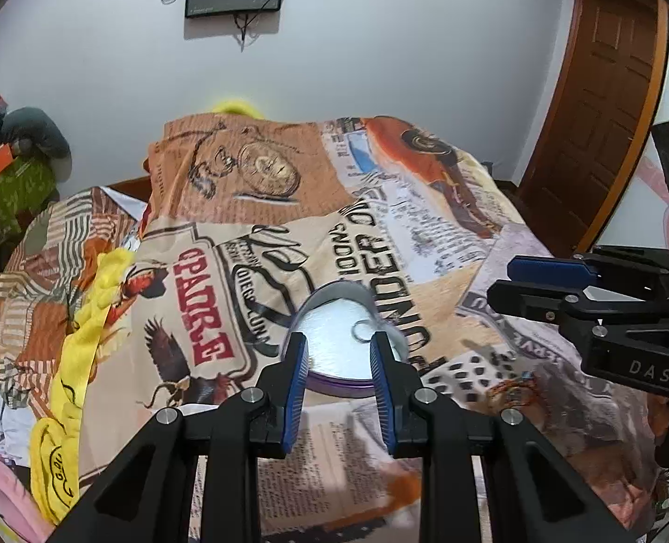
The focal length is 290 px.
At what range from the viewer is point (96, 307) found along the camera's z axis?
11.16 inches

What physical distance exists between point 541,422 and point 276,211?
1.543 ft

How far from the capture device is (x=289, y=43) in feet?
3.152

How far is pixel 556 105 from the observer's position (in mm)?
1315

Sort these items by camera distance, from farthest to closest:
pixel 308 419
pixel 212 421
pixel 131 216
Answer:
1. pixel 131 216
2. pixel 308 419
3. pixel 212 421

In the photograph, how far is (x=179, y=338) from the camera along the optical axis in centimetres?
22.1

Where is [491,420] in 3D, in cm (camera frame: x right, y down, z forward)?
(4.6, 4.4, 6.6)

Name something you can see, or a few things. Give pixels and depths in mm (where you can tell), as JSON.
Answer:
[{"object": "box", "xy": [336, 337], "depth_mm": 237}, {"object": "ring", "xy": [363, 332]}, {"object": "wooden door", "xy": [596, 108]}]

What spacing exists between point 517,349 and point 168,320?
0.326m

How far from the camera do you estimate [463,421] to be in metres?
0.065

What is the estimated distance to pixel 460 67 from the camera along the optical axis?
3.946 feet

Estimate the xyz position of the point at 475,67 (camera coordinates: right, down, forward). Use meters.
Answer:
(0.817, -1.199, 1.212)

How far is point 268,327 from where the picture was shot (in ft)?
0.835

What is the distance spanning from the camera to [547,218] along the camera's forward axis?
1.672 metres

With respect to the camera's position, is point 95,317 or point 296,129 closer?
point 95,317

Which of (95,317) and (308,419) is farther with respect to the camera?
(95,317)

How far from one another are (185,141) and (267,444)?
540 millimetres

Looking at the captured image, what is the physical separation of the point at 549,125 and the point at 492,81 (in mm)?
609
